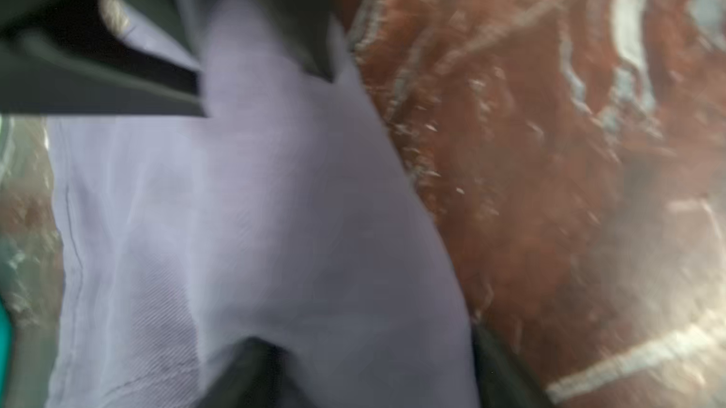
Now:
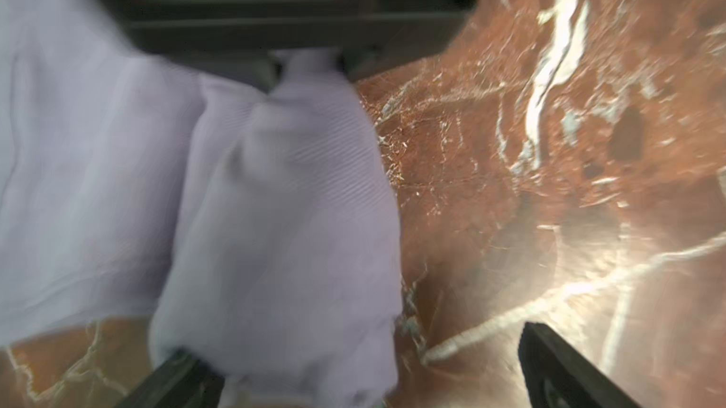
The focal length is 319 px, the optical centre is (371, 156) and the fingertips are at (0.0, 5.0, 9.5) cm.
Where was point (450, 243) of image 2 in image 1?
[519, 253]
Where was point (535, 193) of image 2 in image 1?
[654, 151]
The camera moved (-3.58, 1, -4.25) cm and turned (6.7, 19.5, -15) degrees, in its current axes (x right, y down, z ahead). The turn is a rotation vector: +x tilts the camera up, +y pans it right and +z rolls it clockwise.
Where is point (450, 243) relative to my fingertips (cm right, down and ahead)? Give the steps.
In image 1: (519, 253)
Lens distortion: small
Corrected for the turn = (519, 253) rotated by (-6.7, -19.5, 15) degrees = (373, 306)
Shift in x = 373 - 450 = -77 px
Pixels from centre = 373 - 371 = 2 px
Depth = (focal length * move right - pixels from centre * move ahead) / shift = (319 * (-3.58) - 2 * (-4.25)) / (-77) = (-1142.02 - (-8.5)) / (-77) = -1133.52 / (-77) = 14.7 cm
Right of the camera ~ 3.6 cm
Down from the camera ~ 3.8 cm
From the fingertips = (right, down, depth) - fingertips = (3.6, 3.8, 14.7) - (0.0, 5.0, 9.5) = (3.6, -1.2, 5.2) cm
Between the fingers? no
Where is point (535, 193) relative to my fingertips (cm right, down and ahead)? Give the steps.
In image 1: (654, 151)
Lens distortion: small
Corrected for the turn = (654, 151) rotated by (-6.7, -19.5, 15) degrees = (493, 234)
Shift in x = 493 - 535 = -42 px
Pixels from centre = 493 - 371 = 122 px
Depth = (focal length * move right - pixels from centre * move ahead) / shift = (319 * (-3.58) - 122 * (-4.25)) / (-42) = (-1142.02 - (-518.5)) / (-42) = -623.52 / (-42) = 14.8 cm
Right of the camera = (x - centre x) * depth / focal length = (535 - 371) * 14.8 / 319 = 7.6 cm
Down from the camera = (y - centre y) * depth / focal length = (193 - 156) * 14.8 / 319 = 1.7 cm
From the fingertips = (right, down, depth) - fingertips = (7.6, 1.7, 14.8) - (0.0, 5.0, 9.5) = (7.6, -3.3, 5.3) cm
Between the fingers? no
